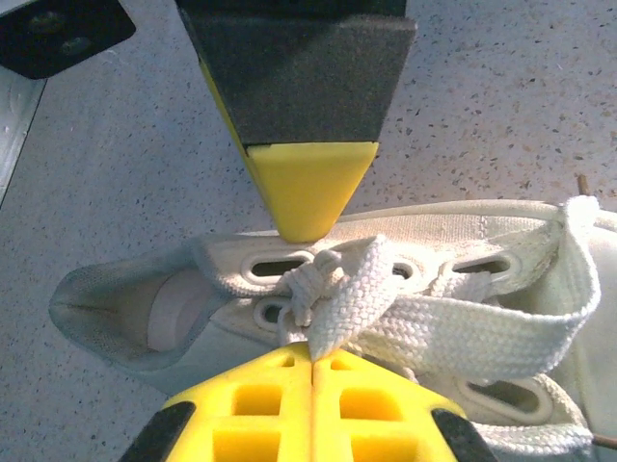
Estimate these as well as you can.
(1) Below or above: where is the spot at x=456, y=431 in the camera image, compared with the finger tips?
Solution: below
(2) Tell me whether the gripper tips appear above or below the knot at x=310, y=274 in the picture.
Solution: below
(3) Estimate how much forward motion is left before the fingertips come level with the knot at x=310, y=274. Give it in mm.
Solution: 25 mm
